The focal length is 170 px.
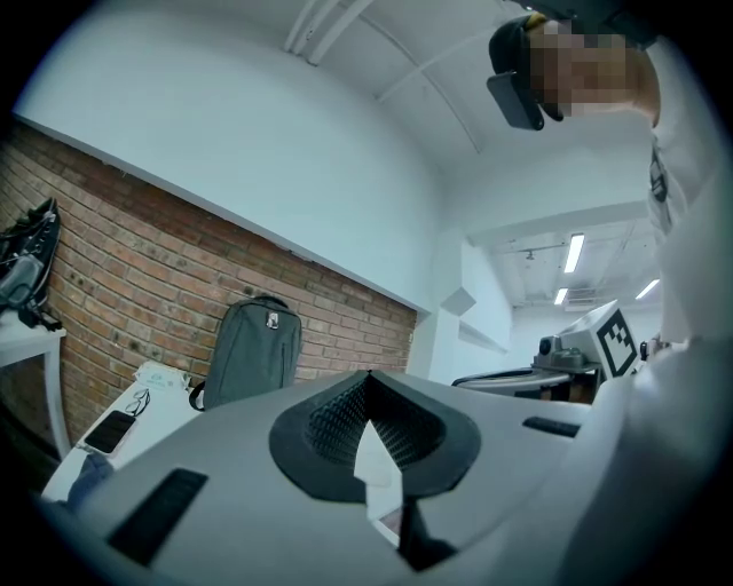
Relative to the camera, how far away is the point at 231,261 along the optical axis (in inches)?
23.13

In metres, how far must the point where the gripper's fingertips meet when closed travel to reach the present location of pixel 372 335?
0.97

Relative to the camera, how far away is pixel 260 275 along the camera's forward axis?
2.176ft

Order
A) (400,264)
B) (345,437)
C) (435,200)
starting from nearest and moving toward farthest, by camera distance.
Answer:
(345,437) → (400,264) → (435,200)

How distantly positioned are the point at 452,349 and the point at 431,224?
3.545 ft

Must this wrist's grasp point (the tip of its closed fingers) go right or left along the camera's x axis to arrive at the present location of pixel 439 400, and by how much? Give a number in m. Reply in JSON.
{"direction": "right", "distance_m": 0.023}

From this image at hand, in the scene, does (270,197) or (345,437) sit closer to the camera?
(345,437)

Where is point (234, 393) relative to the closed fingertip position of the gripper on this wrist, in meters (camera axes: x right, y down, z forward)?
(-0.396, 0.251, 0.275)

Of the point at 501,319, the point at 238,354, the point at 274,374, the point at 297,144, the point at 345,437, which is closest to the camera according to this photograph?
the point at 345,437

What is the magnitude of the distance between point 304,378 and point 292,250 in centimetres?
59.8

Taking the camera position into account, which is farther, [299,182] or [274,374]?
[299,182]

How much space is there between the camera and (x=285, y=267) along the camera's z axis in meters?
0.74

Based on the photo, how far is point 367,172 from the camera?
0.93 m

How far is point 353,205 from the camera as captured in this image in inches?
33.15

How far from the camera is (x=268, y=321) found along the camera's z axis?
586 millimetres

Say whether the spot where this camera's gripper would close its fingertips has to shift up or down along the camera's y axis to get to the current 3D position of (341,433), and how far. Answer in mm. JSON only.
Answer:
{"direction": "down", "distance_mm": 19}

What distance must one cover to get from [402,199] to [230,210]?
3.426 feet

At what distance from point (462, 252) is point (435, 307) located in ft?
1.58

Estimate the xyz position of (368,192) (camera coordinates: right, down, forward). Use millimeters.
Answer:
(3, -554, 918)

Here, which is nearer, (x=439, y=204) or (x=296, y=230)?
(x=296, y=230)

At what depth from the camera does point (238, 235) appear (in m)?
0.61

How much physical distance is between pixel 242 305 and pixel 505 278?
5.01 meters

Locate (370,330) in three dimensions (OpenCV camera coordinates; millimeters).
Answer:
(18, 252, 1037)

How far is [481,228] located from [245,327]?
5.579 ft

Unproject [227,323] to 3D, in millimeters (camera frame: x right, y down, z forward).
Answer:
(-473, 116, 485)

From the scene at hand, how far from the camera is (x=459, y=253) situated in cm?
125.3

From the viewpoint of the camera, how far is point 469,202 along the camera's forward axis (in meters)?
1.43
